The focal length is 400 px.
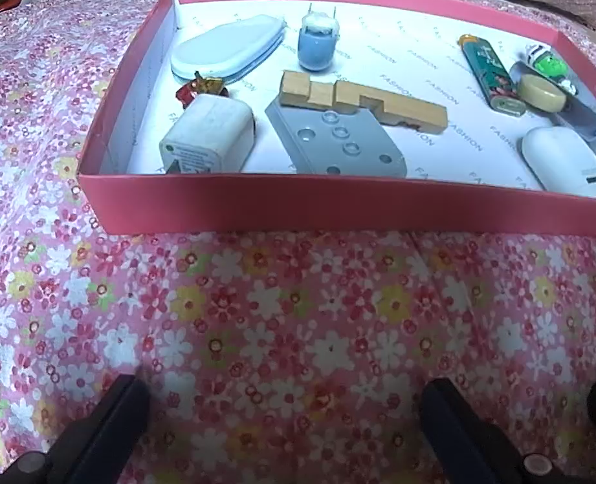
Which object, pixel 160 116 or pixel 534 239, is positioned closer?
pixel 534 239

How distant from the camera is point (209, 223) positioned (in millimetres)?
134

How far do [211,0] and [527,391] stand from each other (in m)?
0.265

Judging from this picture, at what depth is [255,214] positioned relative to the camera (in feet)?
0.432

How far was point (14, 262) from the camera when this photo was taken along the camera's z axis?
12.8cm

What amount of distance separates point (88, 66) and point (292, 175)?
0.579ft

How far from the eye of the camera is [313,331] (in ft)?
0.401

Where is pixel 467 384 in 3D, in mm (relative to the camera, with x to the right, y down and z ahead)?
(56, 45, 115)

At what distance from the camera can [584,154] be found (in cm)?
15.4

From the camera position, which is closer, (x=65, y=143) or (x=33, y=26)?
(x=65, y=143)

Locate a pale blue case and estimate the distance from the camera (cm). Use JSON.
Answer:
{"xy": [228, 44], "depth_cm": 18.5}

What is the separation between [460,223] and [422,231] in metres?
0.015

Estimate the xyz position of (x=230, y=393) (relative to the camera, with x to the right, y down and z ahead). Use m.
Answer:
(-0.020, 0.045, 0.110)

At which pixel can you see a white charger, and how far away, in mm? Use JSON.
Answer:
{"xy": [207, 143], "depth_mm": 128}

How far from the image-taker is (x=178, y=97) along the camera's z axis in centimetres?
16.6

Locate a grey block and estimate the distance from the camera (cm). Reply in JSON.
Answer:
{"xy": [337, 143], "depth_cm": 15.9}

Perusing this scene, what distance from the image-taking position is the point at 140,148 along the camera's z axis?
0.160 meters

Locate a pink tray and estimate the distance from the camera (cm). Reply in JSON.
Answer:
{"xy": [363, 214], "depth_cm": 13.4}

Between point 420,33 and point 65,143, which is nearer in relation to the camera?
point 65,143

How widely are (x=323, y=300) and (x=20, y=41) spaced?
370 mm

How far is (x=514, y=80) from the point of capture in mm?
213
